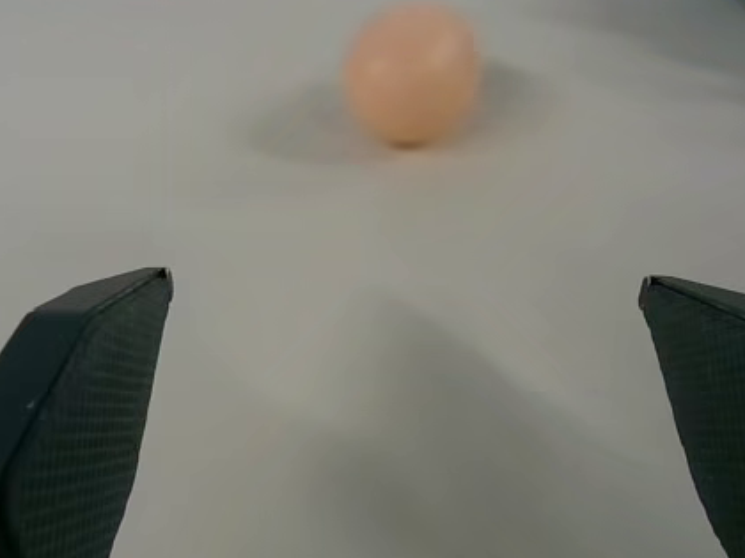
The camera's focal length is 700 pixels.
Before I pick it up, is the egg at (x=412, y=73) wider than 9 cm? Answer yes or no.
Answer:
No.
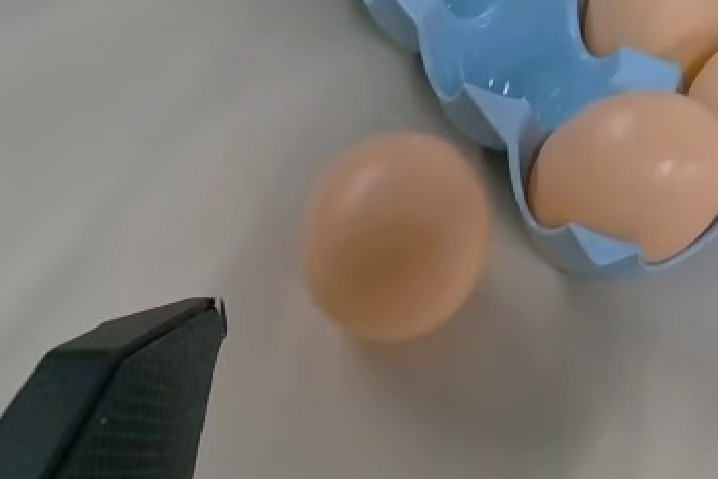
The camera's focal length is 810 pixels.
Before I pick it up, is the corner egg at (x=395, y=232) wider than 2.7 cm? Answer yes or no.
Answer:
Yes.
